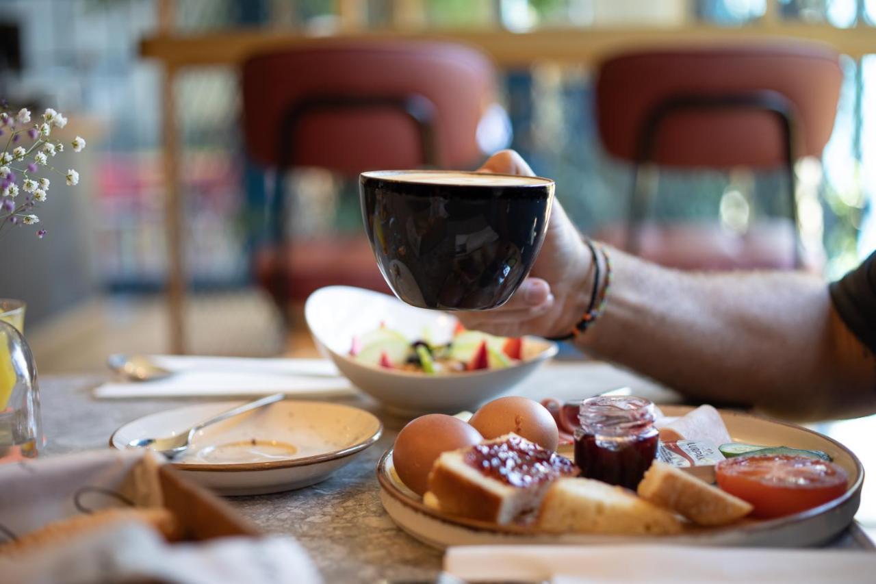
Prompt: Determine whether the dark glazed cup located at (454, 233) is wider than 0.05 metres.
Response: Yes.

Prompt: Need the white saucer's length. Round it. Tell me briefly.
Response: 0.16 metres end to end.

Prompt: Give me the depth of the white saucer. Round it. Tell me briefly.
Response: 0.87 metres, roughly.

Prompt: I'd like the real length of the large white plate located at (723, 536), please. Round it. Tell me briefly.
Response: Approximately 0.24 metres.

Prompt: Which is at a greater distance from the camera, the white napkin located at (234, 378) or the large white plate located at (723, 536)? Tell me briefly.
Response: The white napkin is more distant.

